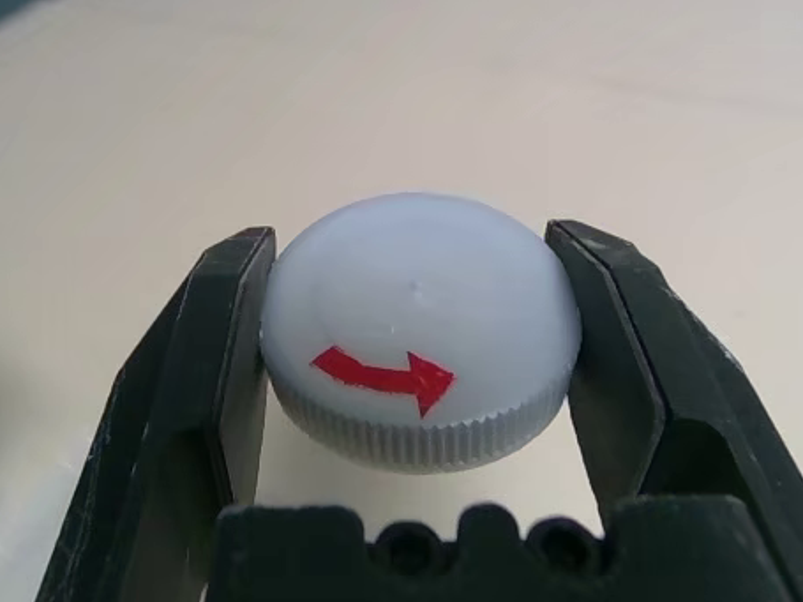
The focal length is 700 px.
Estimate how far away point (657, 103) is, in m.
0.448
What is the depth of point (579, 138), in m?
0.436
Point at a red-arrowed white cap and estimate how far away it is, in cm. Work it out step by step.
Location: (420, 327)
Edge pixels: (263, 314), (575, 353)
Span in the image = √((575 − 263)² + (353 − 314)²) = 314 px
Real span ≈ 4.6 cm
Depth = focal length × real span ÷ span in the image = 700 × 4.6 ÷ 314 = 10.3 cm
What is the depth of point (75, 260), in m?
0.456
